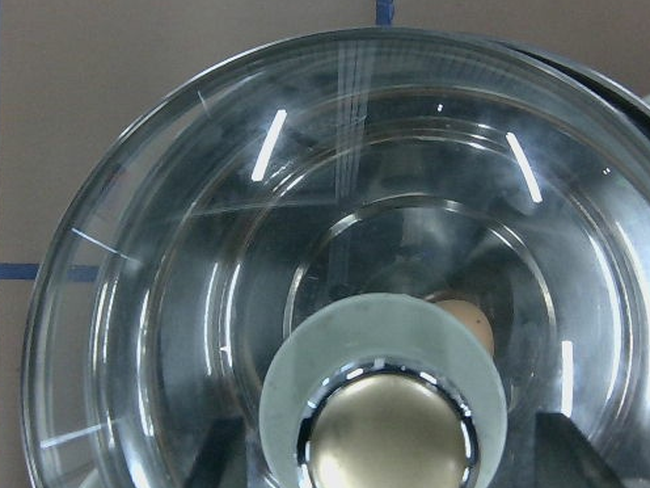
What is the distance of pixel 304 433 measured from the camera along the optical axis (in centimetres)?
15.2

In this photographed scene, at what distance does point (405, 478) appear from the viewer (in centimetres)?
14.8

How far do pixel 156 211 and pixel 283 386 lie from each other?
0.300 ft

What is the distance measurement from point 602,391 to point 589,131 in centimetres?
11.7

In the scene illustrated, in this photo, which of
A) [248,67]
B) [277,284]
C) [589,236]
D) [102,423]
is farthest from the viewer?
[277,284]

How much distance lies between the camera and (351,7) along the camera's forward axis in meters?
0.34

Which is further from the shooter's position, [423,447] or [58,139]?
[58,139]

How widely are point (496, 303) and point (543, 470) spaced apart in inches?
6.12

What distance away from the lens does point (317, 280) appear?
0.990 feet

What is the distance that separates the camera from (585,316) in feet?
0.87

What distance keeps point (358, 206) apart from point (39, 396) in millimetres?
154

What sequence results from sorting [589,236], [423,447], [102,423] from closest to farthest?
[423,447], [102,423], [589,236]

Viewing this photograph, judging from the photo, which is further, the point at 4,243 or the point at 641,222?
the point at 4,243

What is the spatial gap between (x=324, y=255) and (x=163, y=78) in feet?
0.50

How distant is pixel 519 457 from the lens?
28.5cm

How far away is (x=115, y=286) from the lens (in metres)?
0.23

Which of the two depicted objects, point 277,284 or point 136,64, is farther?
point 136,64

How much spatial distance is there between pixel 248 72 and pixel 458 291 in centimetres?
15.0

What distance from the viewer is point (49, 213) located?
373mm

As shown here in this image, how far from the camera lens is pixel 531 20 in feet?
1.06

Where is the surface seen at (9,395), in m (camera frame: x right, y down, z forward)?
(-0.193, 0.092, 0.382)

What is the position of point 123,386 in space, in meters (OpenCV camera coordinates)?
(-0.075, 0.053, 0.232)

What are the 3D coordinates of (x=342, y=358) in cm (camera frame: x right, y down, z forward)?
(0.5, 3.0, 16.2)
